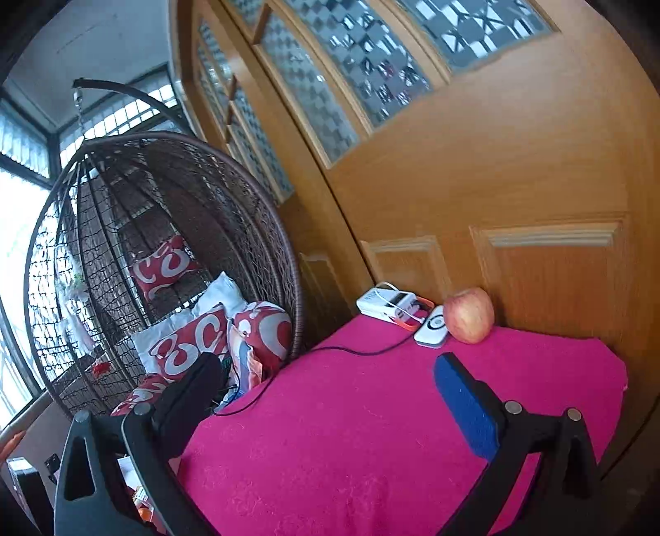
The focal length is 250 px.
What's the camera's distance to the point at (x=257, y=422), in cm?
The camera is 42.1 cm from the point at (x=257, y=422).
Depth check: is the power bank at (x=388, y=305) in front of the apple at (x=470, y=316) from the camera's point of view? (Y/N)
N.
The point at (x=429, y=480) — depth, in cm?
19.2 cm from the camera.
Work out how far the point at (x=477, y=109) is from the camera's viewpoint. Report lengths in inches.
That's 8.3 in.
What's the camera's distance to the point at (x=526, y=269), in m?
I'd say 0.263 m.
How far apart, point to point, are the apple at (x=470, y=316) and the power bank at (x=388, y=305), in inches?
Just about 8.5 in.
